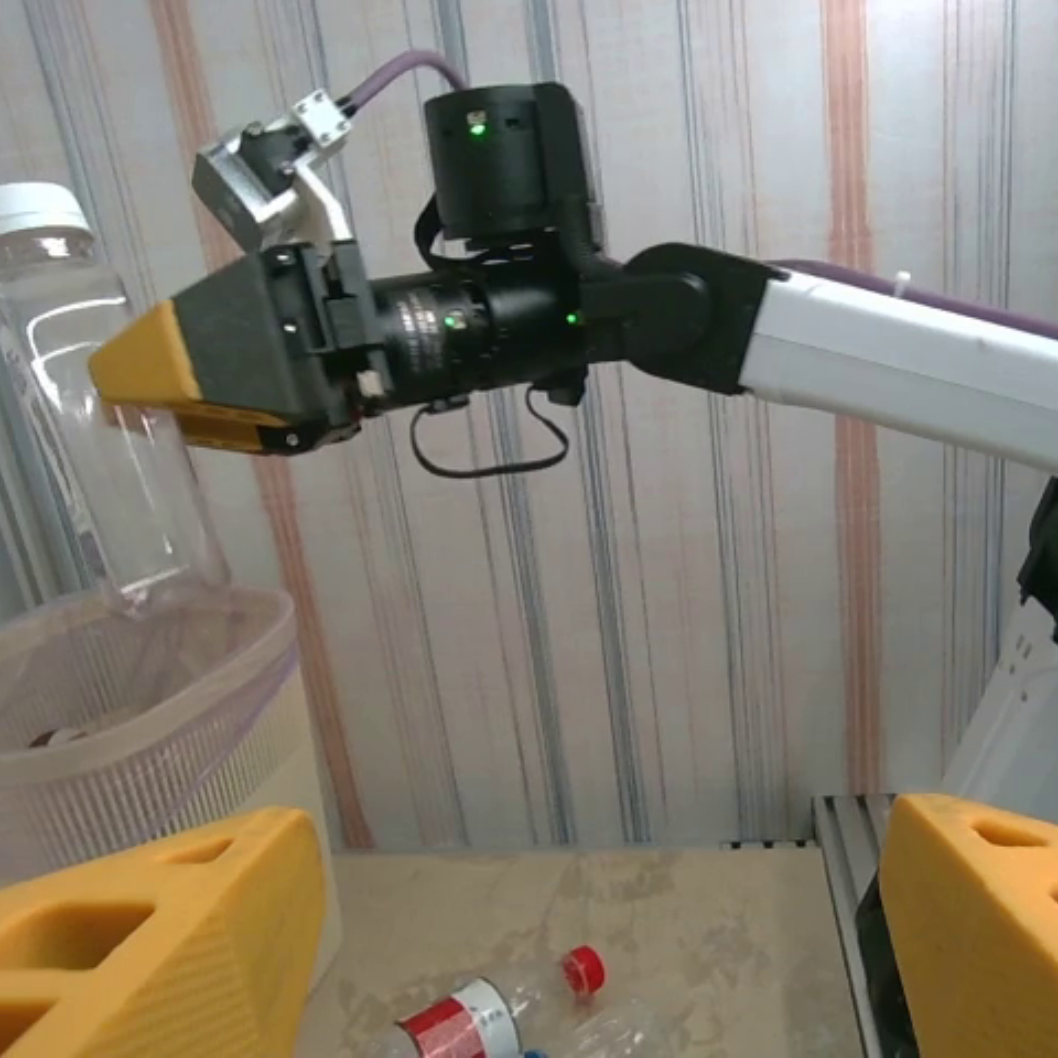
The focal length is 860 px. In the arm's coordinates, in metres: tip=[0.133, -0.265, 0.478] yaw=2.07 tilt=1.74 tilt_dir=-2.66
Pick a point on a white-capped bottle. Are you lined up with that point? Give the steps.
White-capped bottle: at (54, 298)
Going straight down, the gripper lands: below the picture
Gap right in the picture ≈ -0.199 m
Gap up in the picture ≈ 0.255 m
Picture right, in the arm's axes = (cos(yaw), sin(yaw)) = (cos(2.07), sin(2.07)) = (-0.479, 0.878)
Picture up, in the arm's axes = (-sin(yaw), cos(yaw)) = (-0.878, -0.479)
Move = gap right · picture right + gap up · picture up = -0.199 · (-0.479, 0.878) + 0.255 · (-0.878, -0.479) = (-0.129, -0.297) m
Target = tip + move = (0.133, -0.265) + (-0.129, -0.297) = (0.004, -0.562) m
Distance to move = √((-0.129)² + (-0.297)²) = 0.324 m
Lined up (within 0.02 m)? 0.324 ≥ 0.02, so no
